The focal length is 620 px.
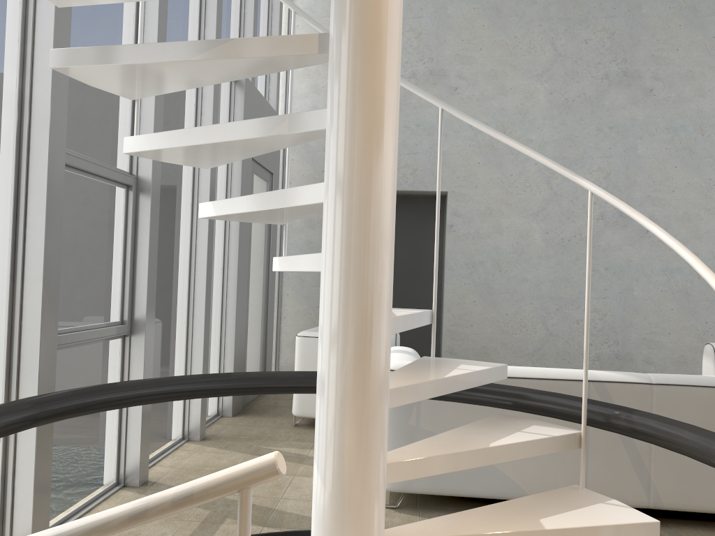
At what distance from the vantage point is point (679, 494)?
2.89 meters

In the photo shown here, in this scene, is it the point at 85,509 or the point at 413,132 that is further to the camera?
the point at 413,132

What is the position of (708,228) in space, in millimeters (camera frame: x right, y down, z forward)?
(3667, -412, 6471)

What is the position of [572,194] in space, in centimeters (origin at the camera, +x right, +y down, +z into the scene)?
(230, -79, 660)

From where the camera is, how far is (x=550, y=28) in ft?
21.9

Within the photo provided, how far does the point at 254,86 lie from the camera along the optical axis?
517 centimetres

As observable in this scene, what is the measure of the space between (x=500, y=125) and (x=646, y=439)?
5.11 metres

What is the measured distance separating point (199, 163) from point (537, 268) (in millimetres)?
4968

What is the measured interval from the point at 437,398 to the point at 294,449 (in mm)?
1650

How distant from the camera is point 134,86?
207 centimetres

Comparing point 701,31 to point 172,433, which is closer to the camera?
point 172,433

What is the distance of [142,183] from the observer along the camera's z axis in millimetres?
3238

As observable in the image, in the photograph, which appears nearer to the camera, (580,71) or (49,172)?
(49,172)

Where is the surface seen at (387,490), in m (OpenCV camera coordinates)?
(0.14, 1.08, 3.02)

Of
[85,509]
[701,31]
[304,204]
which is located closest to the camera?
[304,204]

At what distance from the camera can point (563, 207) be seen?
21.7ft

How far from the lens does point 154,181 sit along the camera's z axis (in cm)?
327

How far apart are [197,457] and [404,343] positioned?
12.0 ft

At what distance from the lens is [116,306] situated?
3134mm

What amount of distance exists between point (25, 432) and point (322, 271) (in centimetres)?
144

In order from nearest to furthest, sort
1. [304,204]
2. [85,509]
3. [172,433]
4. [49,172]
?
[304,204] → [49,172] → [85,509] → [172,433]

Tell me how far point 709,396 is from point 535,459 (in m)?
0.86

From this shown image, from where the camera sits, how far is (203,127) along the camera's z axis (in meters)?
2.00
